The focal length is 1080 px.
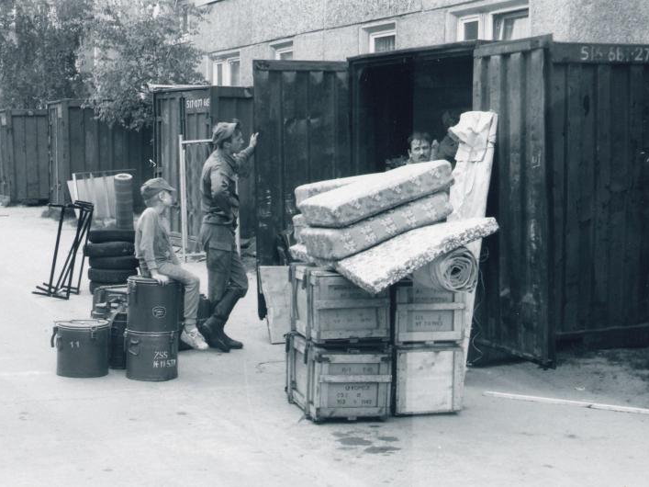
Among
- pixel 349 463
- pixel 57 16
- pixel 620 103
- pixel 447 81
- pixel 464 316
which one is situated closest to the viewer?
pixel 349 463

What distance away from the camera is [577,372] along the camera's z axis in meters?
9.14

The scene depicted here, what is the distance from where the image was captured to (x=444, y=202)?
7710 mm

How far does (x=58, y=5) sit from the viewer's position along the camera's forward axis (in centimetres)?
2919

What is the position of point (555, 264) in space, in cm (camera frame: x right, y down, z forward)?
(197, 18, 925)

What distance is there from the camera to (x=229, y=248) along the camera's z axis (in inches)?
392

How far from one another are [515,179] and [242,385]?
2.76 metres

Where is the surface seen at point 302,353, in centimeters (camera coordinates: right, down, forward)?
(-16, 79, 780)

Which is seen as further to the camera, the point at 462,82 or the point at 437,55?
the point at 462,82

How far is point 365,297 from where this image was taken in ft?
24.7

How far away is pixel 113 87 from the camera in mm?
21896

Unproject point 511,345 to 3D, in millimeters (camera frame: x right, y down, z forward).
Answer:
(1547, 846, 8973)

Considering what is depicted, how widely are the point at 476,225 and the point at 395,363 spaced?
1177mm

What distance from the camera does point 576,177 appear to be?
364 inches

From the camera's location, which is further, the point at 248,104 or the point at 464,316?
the point at 248,104

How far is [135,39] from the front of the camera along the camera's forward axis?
21507 mm

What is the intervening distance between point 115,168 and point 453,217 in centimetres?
1602

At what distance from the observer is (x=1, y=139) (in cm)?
2694

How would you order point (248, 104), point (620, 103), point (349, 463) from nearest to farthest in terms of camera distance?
1. point (349, 463)
2. point (620, 103)
3. point (248, 104)

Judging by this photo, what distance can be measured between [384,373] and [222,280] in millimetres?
2852

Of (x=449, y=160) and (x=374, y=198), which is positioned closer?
(x=374, y=198)

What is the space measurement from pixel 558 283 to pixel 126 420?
155 inches

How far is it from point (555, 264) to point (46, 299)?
6395mm
